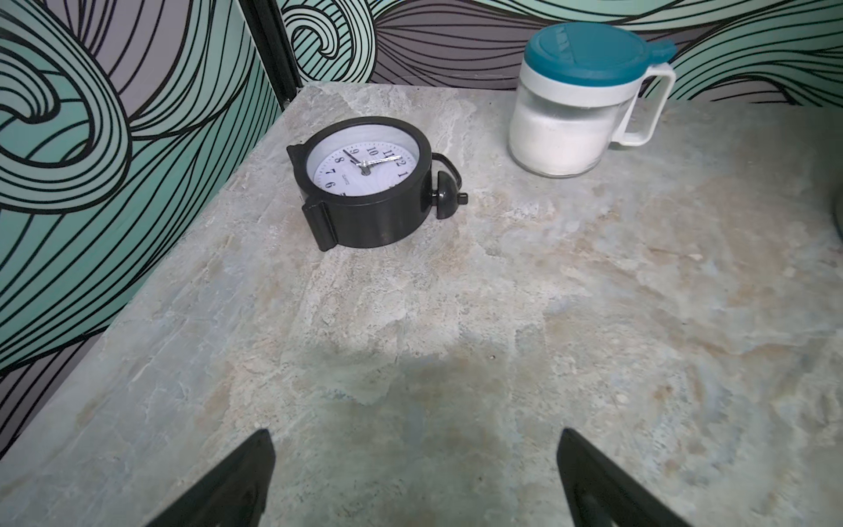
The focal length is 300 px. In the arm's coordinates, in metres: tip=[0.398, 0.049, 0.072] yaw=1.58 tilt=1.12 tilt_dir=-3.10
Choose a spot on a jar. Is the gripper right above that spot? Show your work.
Jar: pixel (586, 64)
Going straight down, the gripper lands at: (422, 467)
Error right in the image ≈ 0.120 m
Error up in the image ≈ 0.208 m
Image right, in the arm's axes = (cos(yaw), sin(yaw)) = (cos(1.58), sin(1.58)) = (-0.009, 1.000)
Image up, in the arm's axes = (-sin(yaw), cos(yaw)) = (-1.000, -0.009)
Move = error right · image right + error up · image up = 0.120 · (-0.009, 1.000) + 0.208 · (-1.000, -0.009) = (-0.209, 0.118) m
Target = tip + move = (0.398, 0.049) + (-0.209, 0.118) = (0.189, 0.167) m
Length of the move = √((-0.209)² + 0.118²) = 0.240 m
Lined up (within 0.02 m)? 0.240 ≥ 0.02, so no
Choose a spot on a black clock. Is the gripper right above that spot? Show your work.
Black clock: pixel (361, 167)
Going straight down, the gripper lands at: (422, 467)
Error right in the image ≈ -0.041 m
Error up in the image ≈ 0.179 m
Image right, in the arm's axes = (cos(yaw), sin(yaw)) = (cos(1.58), sin(1.58)) = (-0.009, 1.000)
Image up, in the arm's axes = (-sin(yaw), cos(yaw)) = (-1.000, -0.009)
Move = error right · image right + error up · image up = -0.041 · (-0.009, 1.000) + 0.179 · (-1.000, -0.009) = (-0.179, -0.043) m
Target = tip + move = (0.398, 0.049) + (-0.179, -0.043) = (0.219, 0.006) m
Length of the move = √((-0.179)² + (-0.043)²) = 0.184 m
Lined up (within 0.02 m)? 0.184 ≥ 0.02, so no
